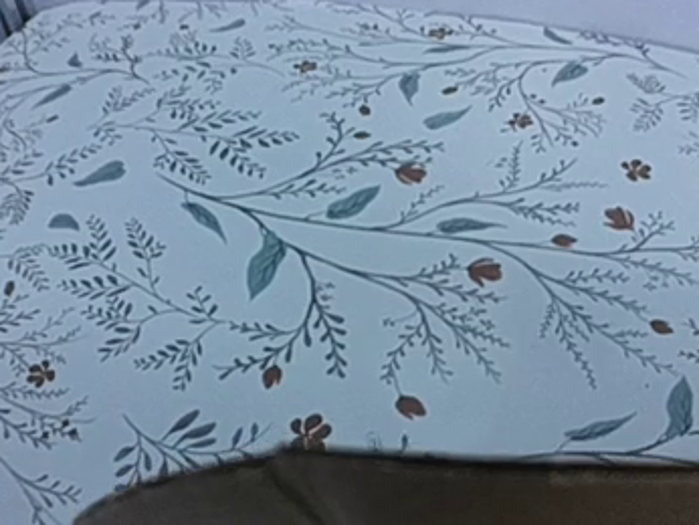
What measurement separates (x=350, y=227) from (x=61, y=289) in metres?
0.14

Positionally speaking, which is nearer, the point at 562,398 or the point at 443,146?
the point at 562,398

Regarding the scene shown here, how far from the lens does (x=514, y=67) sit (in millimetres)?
402

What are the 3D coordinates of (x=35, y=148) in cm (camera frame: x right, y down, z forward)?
(-20.0, -7.3, 40.4)

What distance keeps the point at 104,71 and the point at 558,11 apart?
316 mm

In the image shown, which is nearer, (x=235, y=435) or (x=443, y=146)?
(x=235, y=435)

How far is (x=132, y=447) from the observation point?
0.26m

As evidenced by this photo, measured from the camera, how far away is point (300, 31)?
0.46 m

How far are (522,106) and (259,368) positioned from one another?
0.21 metres

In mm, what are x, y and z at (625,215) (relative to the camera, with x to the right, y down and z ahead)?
(131, -24, 311)

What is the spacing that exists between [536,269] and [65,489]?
217 millimetres

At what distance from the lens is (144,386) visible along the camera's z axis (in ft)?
0.90

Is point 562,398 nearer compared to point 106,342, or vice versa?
point 562,398

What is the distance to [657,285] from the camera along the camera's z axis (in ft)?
0.92

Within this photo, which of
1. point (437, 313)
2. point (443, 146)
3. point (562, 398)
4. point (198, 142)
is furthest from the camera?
point (198, 142)

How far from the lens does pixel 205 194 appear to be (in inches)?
13.80

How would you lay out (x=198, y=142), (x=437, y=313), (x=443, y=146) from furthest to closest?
(x=198, y=142)
(x=443, y=146)
(x=437, y=313)

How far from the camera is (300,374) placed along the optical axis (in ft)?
0.89

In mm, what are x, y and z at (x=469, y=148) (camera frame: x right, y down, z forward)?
(62, -60, 353)

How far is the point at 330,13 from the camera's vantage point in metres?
0.47

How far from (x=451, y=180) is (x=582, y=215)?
6.7cm

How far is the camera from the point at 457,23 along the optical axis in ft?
1.46

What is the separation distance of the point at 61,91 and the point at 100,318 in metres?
0.22
